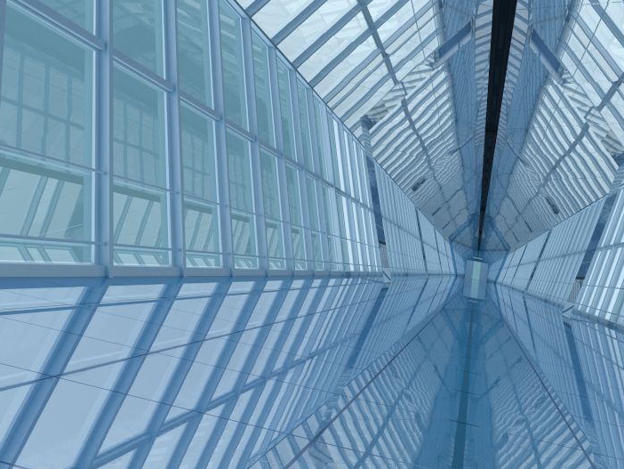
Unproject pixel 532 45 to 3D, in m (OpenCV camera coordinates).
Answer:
(2.96, -2.42, 9.85)

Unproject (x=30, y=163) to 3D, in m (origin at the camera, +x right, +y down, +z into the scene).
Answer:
(-13.33, -3.29, 36.84)

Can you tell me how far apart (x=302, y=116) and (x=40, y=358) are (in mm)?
31396

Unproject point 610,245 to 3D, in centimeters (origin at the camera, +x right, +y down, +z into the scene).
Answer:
(777, 26, 2062)

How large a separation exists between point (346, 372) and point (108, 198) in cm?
400

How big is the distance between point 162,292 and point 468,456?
454 cm

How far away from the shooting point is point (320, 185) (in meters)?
19.7

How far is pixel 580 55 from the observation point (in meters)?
10.4

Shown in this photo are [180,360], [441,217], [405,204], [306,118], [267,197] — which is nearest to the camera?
[180,360]

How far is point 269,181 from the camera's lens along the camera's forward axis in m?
29.7

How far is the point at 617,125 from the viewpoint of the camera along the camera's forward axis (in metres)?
15.8

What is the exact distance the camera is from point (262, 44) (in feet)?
112

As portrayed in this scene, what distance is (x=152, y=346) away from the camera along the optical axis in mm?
4262

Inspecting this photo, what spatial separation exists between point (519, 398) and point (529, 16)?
5207 millimetres

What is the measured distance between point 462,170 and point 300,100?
1161cm

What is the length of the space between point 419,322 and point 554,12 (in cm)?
391

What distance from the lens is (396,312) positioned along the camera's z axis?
10.4 metres

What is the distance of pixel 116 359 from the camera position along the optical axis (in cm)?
373

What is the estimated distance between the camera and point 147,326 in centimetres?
496

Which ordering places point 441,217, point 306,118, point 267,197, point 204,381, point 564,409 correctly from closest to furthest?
point 204,381 < point 564,409 < point 267,197 < point 306,118 < point 441,217

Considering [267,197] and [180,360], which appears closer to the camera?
[180,360]

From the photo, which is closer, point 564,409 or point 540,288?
point 564,409

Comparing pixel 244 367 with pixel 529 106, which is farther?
pixel 529 106
